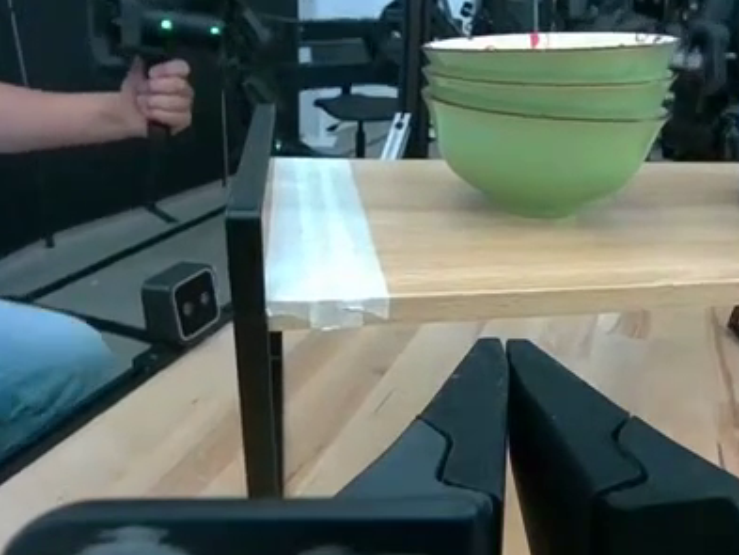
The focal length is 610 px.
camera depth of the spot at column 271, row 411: 223mm
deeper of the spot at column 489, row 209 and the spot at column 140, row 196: the spot at column 140, row 196
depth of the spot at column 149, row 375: 433mm
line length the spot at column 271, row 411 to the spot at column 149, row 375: 237mm
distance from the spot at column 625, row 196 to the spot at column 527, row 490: 285mm
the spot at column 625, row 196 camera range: 332mm
